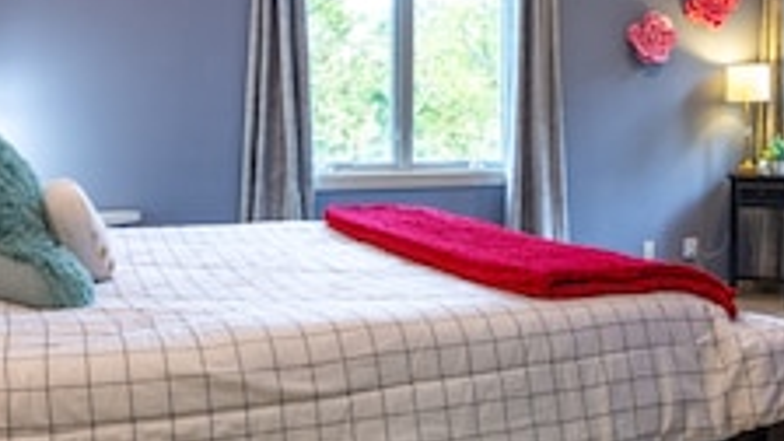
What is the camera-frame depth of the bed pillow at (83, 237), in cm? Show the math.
Edge pixels: (47, 181), (112, 277)
Physical size across the line of sight ≈ 26.4 cm
Apparent size = √((112 - 47)² + (277 - 181)²) = 116 px
Focal length ≈ 990 px
Distance = focal length · physical size / apparent size = 990 · 26.4 / 116 = 225.3 cm
